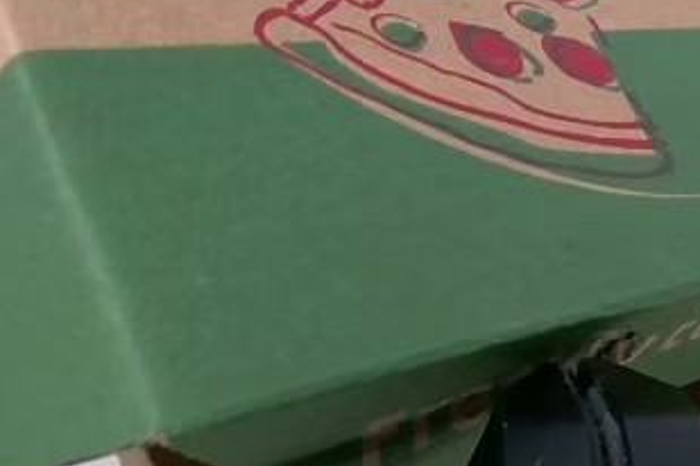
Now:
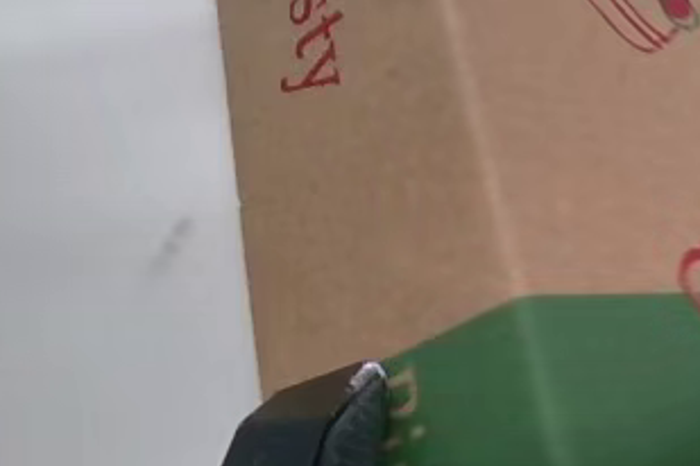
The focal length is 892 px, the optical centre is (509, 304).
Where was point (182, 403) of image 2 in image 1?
out of view
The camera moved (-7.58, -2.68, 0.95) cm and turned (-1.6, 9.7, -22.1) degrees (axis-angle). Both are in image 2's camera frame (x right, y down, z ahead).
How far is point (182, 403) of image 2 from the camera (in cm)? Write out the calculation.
Same point in image 1: out of view, so can't triangulate
Depth by eye ≈ 17.0 cm
